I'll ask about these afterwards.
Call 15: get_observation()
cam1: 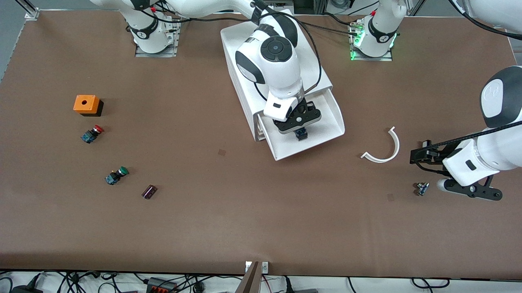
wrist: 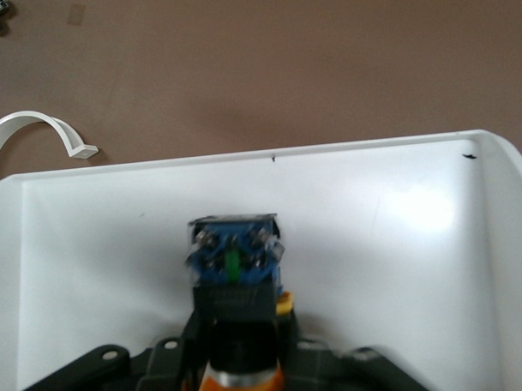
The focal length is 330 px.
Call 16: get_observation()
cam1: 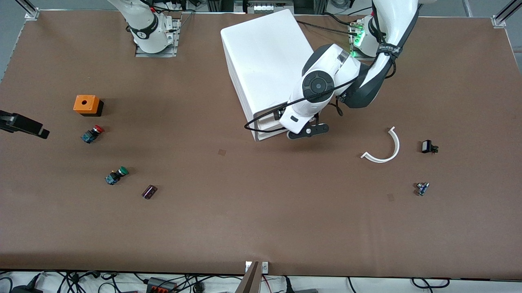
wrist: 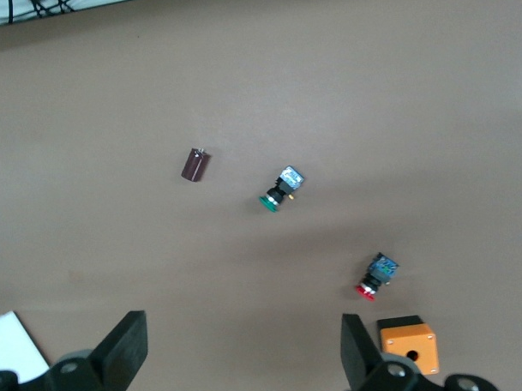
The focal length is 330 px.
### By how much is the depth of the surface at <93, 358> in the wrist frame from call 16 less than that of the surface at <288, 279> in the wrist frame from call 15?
6.1 cm

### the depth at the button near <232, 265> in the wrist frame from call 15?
13.1 cm

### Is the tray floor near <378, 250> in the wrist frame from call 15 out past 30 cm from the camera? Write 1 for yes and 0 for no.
0

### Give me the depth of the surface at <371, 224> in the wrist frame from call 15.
16.1 cm

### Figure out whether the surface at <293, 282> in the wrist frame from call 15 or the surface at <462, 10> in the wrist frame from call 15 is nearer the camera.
the surface at <293, 282> in the wrist frame from call 15

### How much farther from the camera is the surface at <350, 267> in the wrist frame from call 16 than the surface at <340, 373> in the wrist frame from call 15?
47.2 cm

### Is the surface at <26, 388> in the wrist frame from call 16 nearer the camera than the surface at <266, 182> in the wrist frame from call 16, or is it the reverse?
the surface at <26, 388> in the wrist frame from call 16

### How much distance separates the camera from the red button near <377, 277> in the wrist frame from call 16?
55.2 cm

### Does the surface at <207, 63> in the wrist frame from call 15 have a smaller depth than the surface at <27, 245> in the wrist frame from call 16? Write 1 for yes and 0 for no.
1

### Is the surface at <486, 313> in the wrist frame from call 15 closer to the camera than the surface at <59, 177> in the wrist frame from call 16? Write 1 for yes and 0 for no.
1

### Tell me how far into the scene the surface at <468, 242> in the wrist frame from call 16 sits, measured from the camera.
55.6 cm

